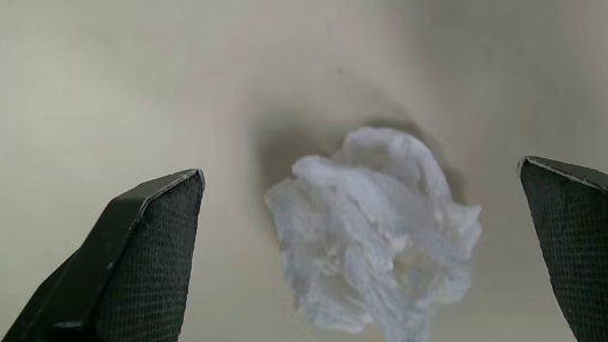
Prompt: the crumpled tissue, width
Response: Around 0.05 m.

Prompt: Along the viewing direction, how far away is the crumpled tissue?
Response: Around 0.12 m.

